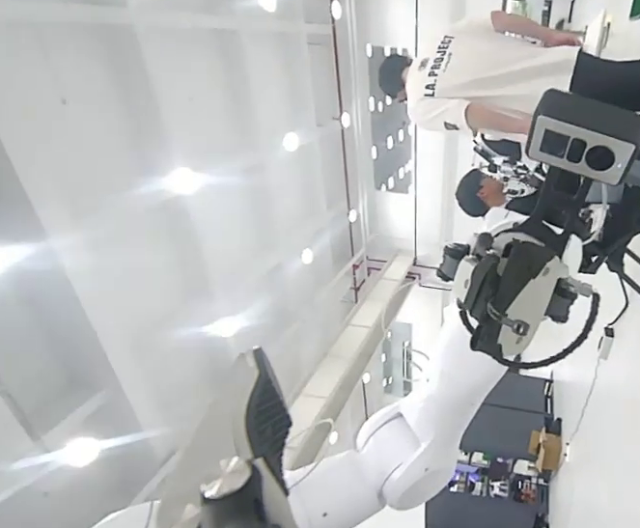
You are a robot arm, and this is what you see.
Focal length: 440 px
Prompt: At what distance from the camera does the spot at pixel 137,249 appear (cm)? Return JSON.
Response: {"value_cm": 517.5}

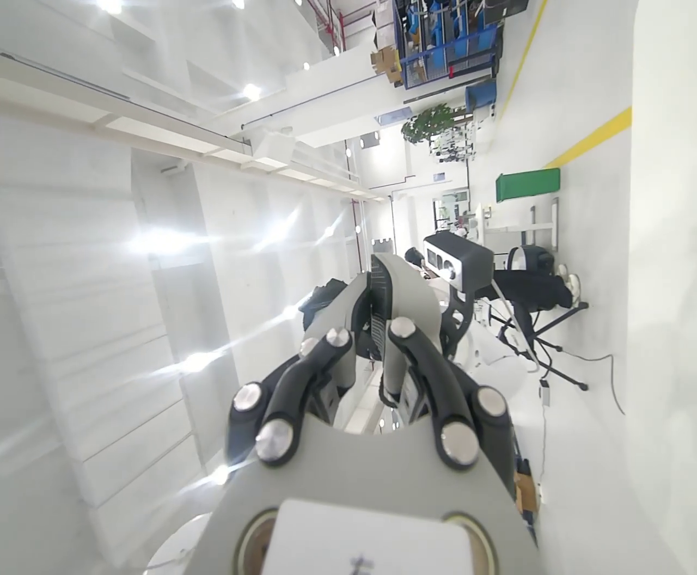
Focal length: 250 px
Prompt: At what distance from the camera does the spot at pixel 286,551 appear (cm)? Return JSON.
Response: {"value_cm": 4.3}

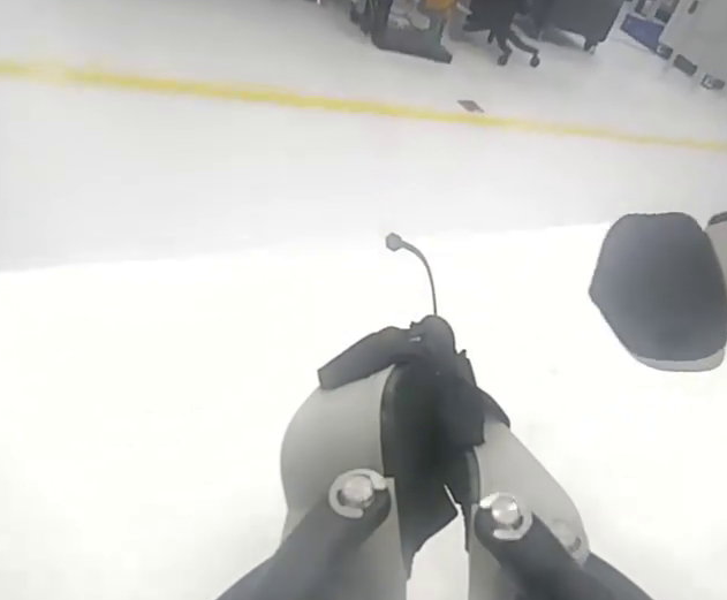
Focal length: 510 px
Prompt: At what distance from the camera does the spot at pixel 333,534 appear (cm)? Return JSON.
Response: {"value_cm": 8.3}

